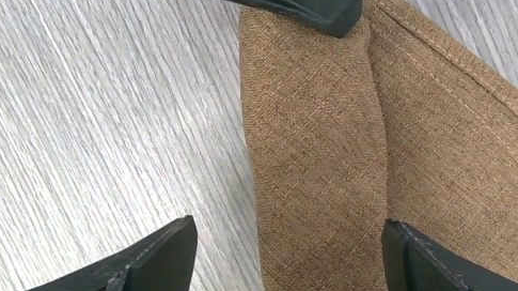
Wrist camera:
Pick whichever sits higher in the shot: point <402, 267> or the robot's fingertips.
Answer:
the robot's fingertips
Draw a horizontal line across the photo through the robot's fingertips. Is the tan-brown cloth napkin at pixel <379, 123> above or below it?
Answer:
above
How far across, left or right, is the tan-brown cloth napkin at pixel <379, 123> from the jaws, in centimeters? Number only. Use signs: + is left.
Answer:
-3.6
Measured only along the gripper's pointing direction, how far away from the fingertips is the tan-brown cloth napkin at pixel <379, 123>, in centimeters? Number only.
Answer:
4.7
